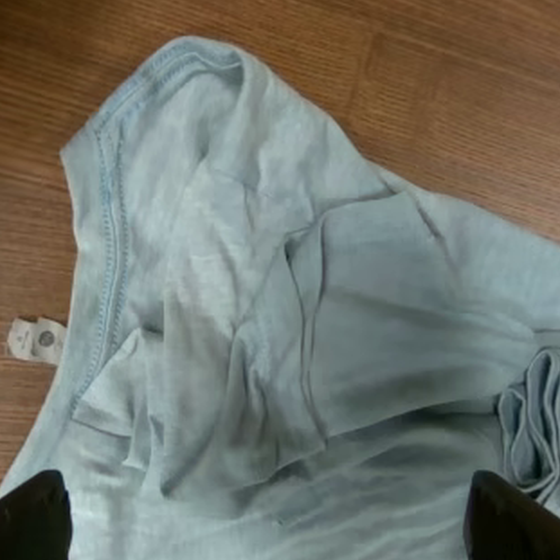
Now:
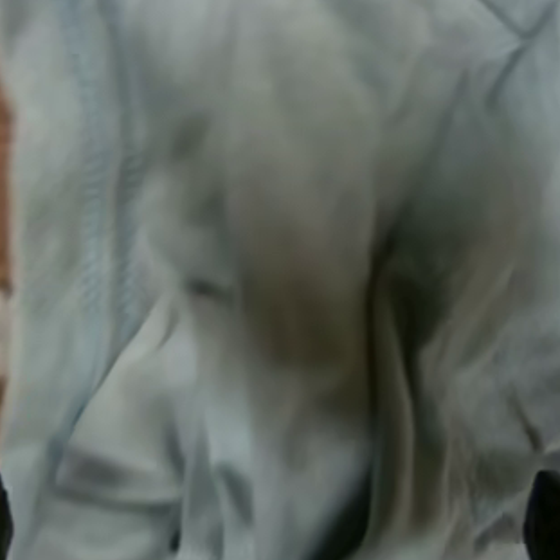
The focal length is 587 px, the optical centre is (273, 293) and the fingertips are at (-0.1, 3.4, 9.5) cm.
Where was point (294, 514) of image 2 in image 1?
[182, 438]
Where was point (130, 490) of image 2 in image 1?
[108, 425]
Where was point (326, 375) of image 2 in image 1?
[205, 372]
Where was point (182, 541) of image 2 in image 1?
[130, 454]
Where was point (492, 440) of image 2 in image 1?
[296, 423]
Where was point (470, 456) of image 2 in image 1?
[281, 428]
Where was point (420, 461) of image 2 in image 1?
[243, 418]
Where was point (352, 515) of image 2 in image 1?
[208, 438]
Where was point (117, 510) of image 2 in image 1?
[101, 433]
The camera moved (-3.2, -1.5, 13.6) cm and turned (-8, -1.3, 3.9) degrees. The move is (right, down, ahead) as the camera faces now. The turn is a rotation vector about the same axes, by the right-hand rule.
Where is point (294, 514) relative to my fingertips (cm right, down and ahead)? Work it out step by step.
Match in image 1: (182, 438)
Lens distortion: small
With the camera's turn undone = (182, 438) rotated by (8, 1.3, -3.9) degrees = (205, 358)
Disparity in y = 358 − 514 = -156 px
Pixels from centre = 358 − 293 = 65 px
Depth = (focal length × move down − pixels from centre × move ahead) ÷ disparity = (587 × (-1.5) − 65 × 13.6) ÷ (-156) = (-880.5 − 884) ÷ (-156) = -1764.5 ÷ (-156) = 11.3 cm
Right of the camera = (x − centre x) × depth ÷ focal length = (294 − 273) × 11.3 ÷ 587 = 0.4 cm
Down from the camera = (y − centre y) × depth ÷ focal length = (514 − 293) × 11.3 ÷ 587 = 4.3 cm
From the fingertips = (right, down, depth) − fingertips = (0.4, 4.3, 11.3) − (-0.1, 3.4, 9.5) = (0.5, 0.9, 1.8) cm
Would the fingertips close on that exact spot? maybe
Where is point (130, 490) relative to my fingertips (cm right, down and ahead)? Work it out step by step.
Match in image 1: (108, 425)
Lens distortion: small
With the camera's turn undone = (108, 425) rotated by (8, 1.3, -3.9) degrees = (132, 351)
Disparity in y = 351 − 490 = -139 px
Pixels from centre = 351 − 293 = 58 px
Depth = (focal length × move down − pixels from centre × move ahead) ÷ disparity = (587 × (-1.5) − 58 × 13.6) ÷ (-139) = (-880.5 − 788.8) ÷ (-139) = -1669.3 ÷ (-139) = 12.0 cm
Right of the camera = (x − centre x) × depth ÷ focal length = (130 − 273) × 12.0 ÷ 587 = -2.9 cm
Down from the camera = (y − centre y) × depth ÷ focal length = (490 − 293) × 12.0 ÷ 587 = 4.0 cm
From the fingertips = (right, down, depth) − fingertips = (-2.9, 4.0, 12.0) − (-0.1, 3.4, 9.5) = (-2.8, 0.6, 2.5) cm
Would the fingertips close on that exact spot? no
